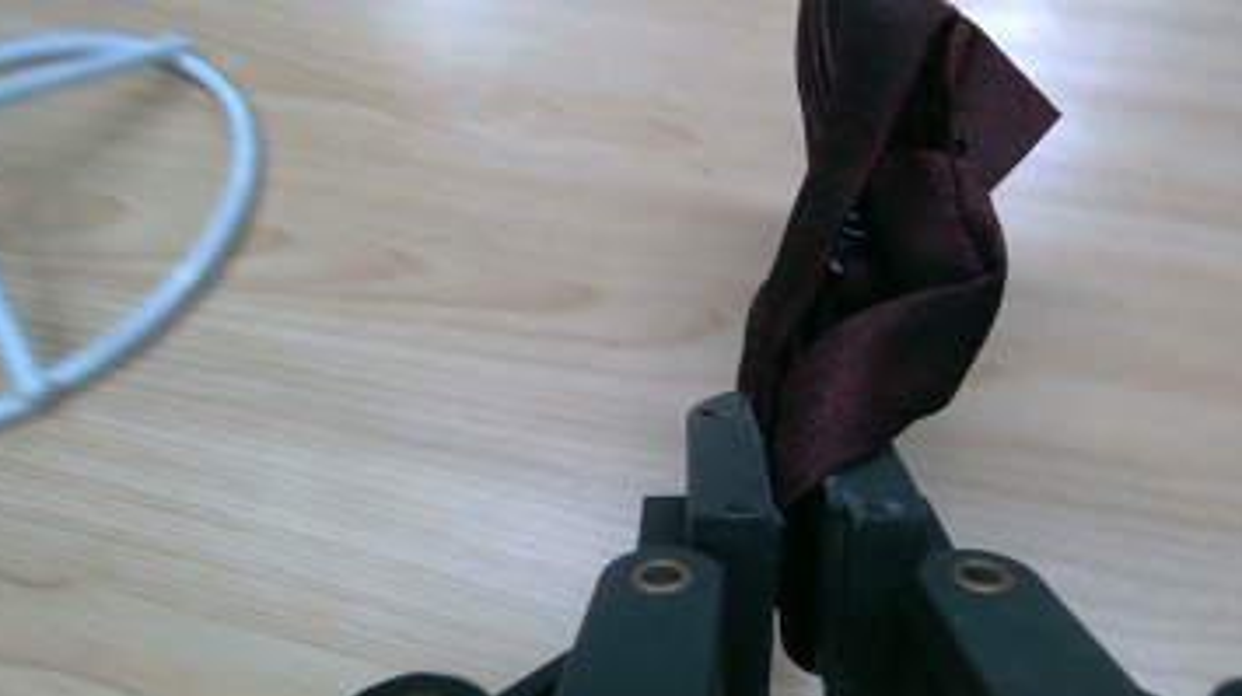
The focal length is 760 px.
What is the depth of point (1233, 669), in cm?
14.4
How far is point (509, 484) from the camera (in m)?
0.165
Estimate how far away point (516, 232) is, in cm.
19.6
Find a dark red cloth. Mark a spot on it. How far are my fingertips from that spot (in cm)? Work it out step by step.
Where the fingertips would meet: at (775, 477), depth ~ 11.2 cm
Dark red cloth: at (904, 103), depth ~ 8.7 cm
Ahead = object depth - fingertip depth = 8.7 - 11.2 = -2.5 cm
Right of the fingertips ~ 1.3 cm
Down from the fingertips ~ -4.5 cm
Straight-line distance = sqrt(ahead**2 + right**2 + down**2) = sqrt((-2.5)**2 + 1.3**2 + (-4.5)**2) = 5.3 cm
